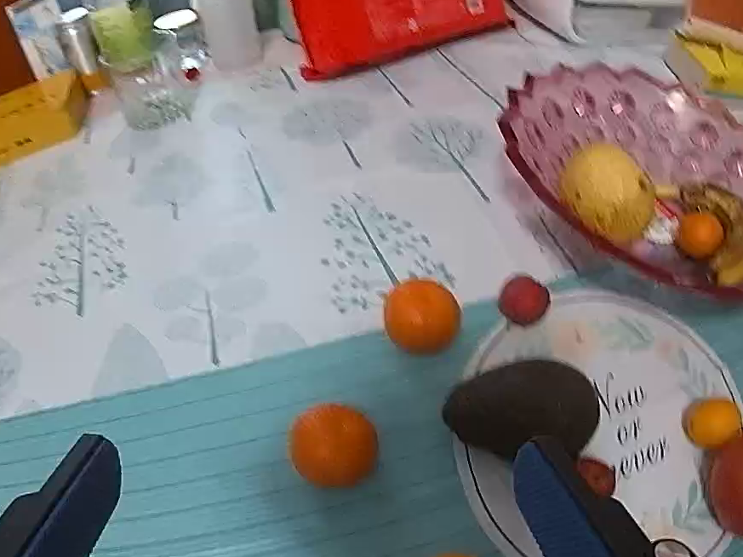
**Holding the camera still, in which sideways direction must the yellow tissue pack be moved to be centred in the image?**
right

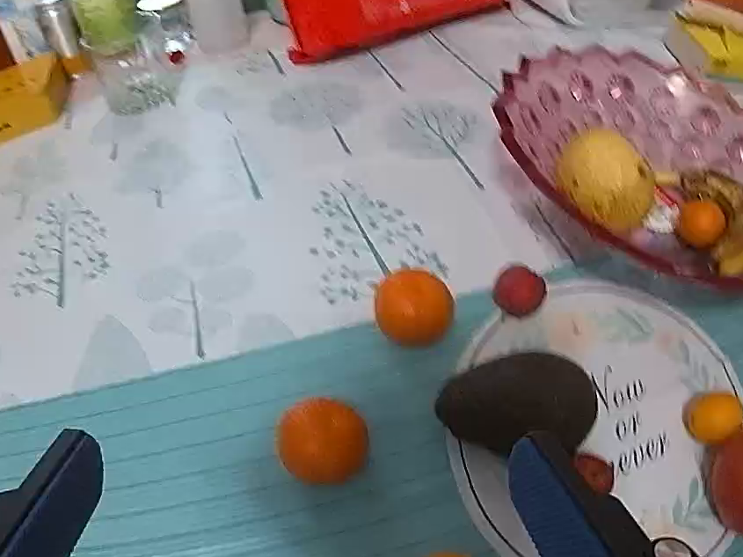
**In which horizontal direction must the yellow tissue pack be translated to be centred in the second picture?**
right

